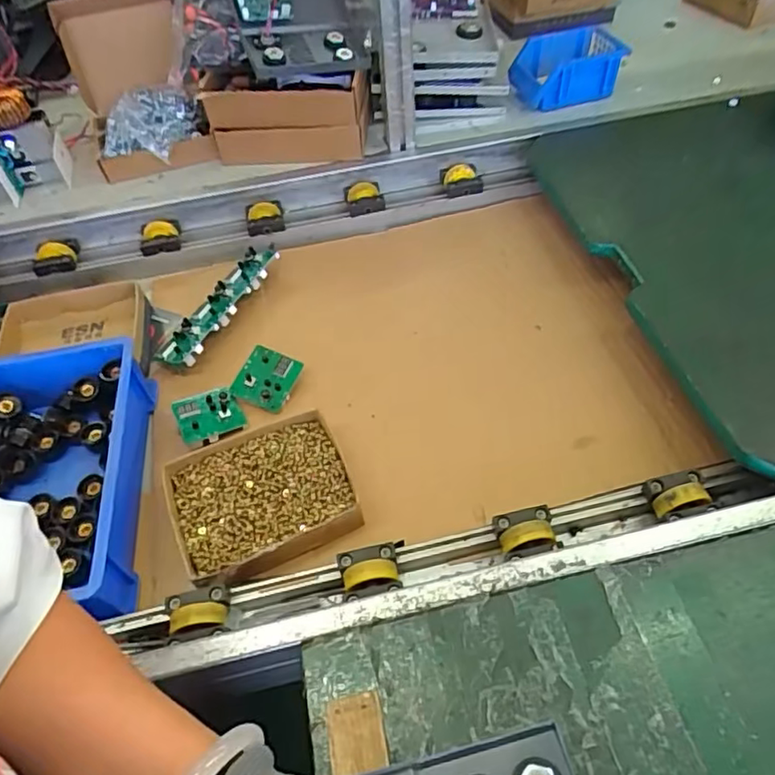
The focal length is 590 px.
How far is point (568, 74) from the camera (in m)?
0.87
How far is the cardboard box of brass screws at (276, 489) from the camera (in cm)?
59.3
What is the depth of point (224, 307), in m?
0.76
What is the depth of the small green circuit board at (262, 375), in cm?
69.0
